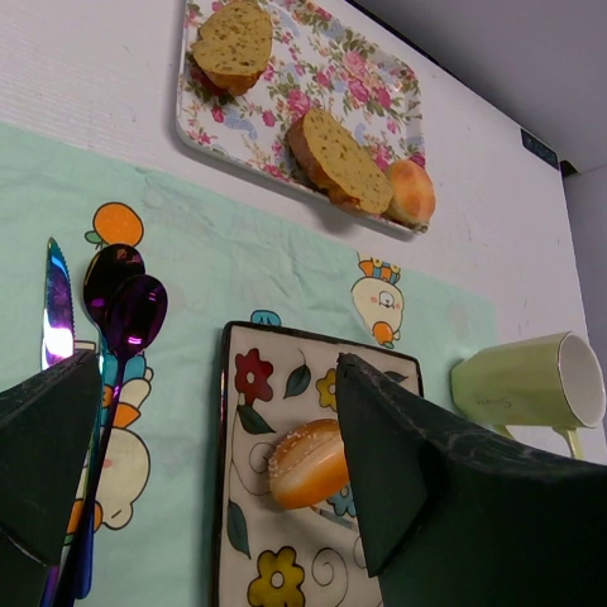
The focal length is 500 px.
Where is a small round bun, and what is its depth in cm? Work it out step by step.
Pixel: (309, 473)
Edge pixels: (297, 429), (316, 502)
Apparent span = sqrt((316 - 297)^2 + (502 - 429)^2) = 75 px
True span ≈ 5.1 cm
Depth = focal length * true span / apparent span = 500 * 5.1 / 75 = 34.0 cm
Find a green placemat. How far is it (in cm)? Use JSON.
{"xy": [17, 189], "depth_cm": 30.9}
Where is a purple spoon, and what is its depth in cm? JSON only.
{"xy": [132, 323], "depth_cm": 30.9}
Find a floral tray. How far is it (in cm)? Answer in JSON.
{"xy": [325, 66], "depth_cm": 50.2}
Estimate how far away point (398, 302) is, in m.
0.487
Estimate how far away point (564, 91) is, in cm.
67.8
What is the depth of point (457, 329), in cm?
53.2
